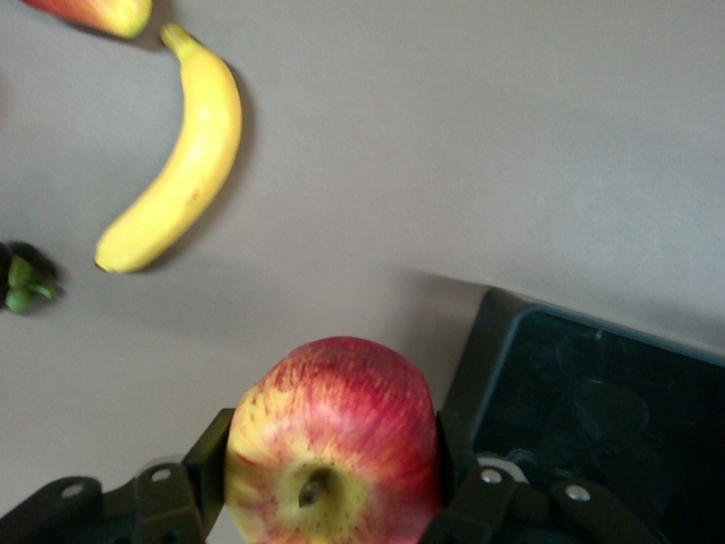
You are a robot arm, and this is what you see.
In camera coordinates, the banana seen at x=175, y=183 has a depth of 31.3 cm.
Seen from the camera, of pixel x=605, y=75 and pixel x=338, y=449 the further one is pixel x=605, y=75.
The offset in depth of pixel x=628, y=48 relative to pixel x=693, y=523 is -6.5 cm.
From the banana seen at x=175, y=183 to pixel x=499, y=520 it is 30.1 cm.
